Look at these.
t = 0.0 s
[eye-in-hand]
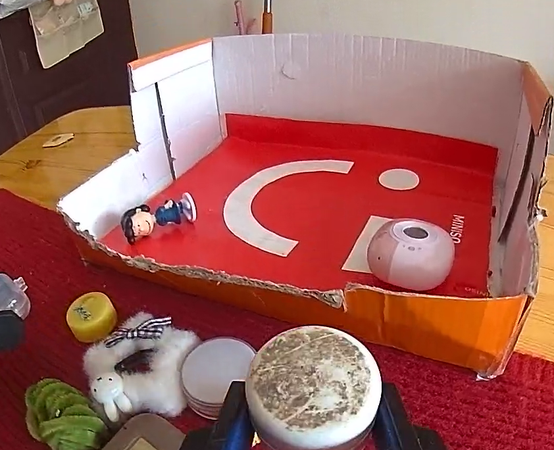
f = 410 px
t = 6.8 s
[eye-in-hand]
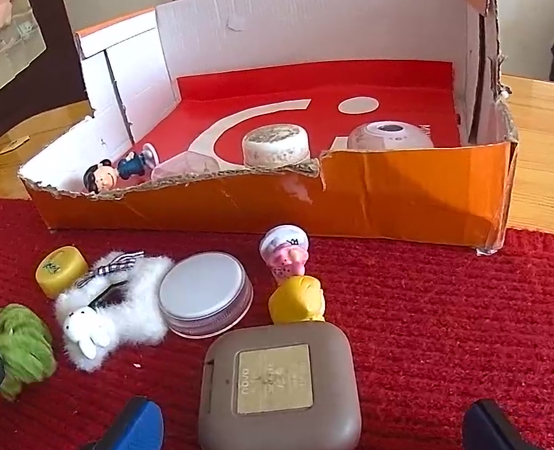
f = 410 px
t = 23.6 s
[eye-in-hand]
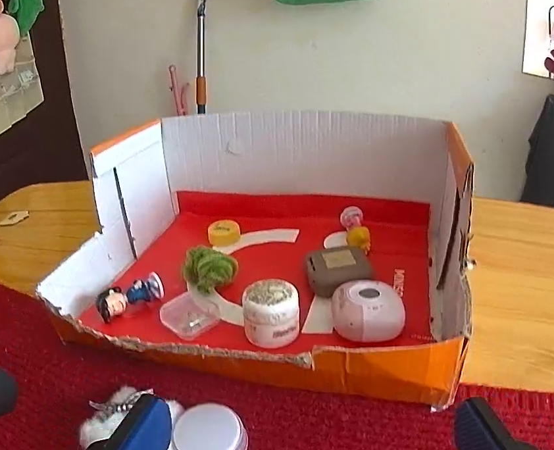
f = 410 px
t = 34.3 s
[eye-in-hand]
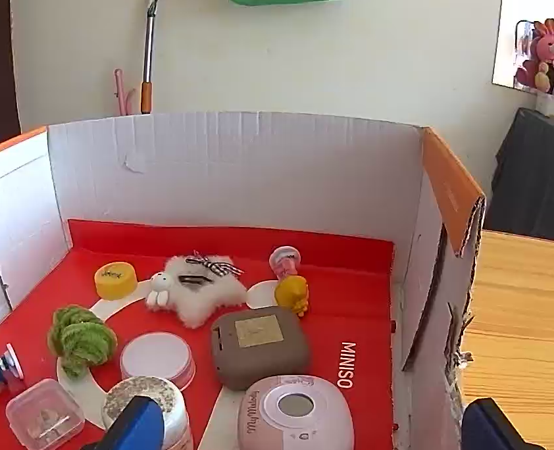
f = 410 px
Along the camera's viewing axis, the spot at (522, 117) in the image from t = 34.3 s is 100.0cm out.
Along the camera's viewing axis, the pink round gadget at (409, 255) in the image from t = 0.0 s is 19.5cm out.
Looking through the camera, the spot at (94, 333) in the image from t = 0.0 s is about 20.4cm away.
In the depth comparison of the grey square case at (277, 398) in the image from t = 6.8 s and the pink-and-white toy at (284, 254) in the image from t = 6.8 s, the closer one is the grey square case.
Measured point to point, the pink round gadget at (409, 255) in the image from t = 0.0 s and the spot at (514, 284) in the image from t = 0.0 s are 5.5cm apart.
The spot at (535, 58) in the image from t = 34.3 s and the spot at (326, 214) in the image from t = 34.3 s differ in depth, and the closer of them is the spot at (326, 214) in the image from t = 34.3 s.
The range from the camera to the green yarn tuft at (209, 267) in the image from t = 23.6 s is 29.5cm.
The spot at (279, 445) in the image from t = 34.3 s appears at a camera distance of 12.7cm.
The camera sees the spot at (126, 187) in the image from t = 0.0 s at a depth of 30.2cm.
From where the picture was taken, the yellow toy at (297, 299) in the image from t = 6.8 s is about 13.8cm away.
